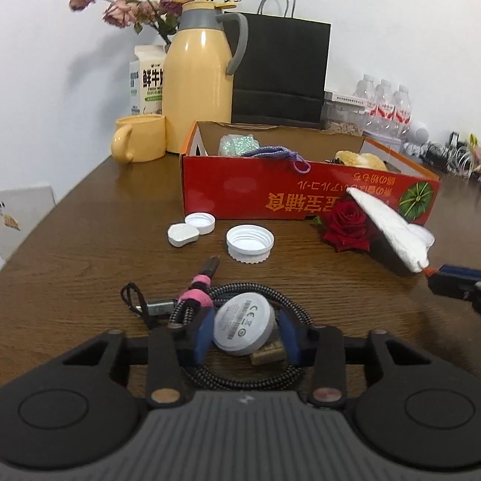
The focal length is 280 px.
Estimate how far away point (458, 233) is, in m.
0.334
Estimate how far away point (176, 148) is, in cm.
49.1
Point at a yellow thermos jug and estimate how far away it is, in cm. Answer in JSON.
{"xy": [198, 67], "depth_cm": 41.0}
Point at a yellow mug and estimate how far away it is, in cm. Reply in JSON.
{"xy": [139, 137], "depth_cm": 43.0}
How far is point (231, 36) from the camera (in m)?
0.498
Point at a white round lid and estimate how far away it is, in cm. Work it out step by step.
Position in the image: (244, 323)
Opposite edges: (217, 346), (269, 303)
Size in pixels = sqrt((269 - 217)^2 + (346 - 303)^2) = 67 px
Physical size ≈ 3.9 cm
Depth = focal length * physical size / size in pixels = 280 * 3.9 / 67 = 16.3 cm
